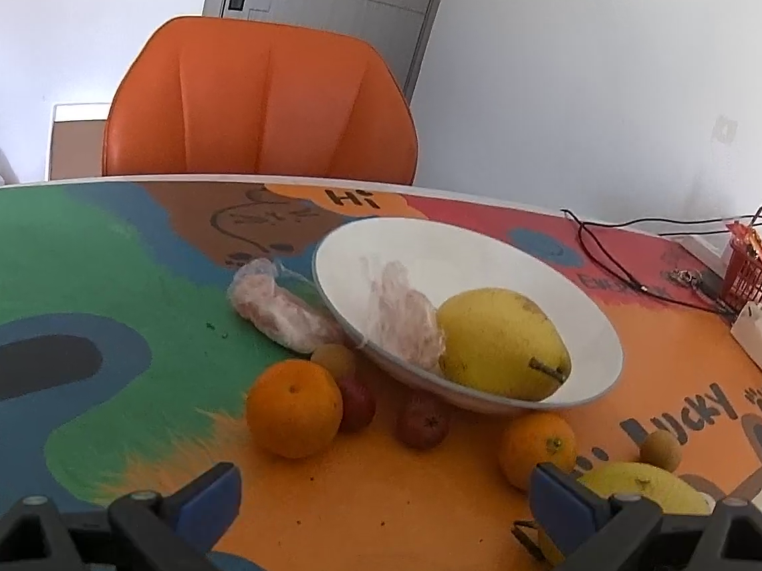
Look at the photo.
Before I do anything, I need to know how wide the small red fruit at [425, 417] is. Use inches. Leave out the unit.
1
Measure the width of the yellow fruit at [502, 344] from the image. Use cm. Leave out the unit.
6
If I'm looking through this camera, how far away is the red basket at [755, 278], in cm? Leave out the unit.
56
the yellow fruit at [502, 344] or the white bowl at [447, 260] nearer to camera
yellow fruit
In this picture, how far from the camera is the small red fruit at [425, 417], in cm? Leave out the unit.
23
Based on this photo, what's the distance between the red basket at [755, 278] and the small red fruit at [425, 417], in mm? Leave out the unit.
620
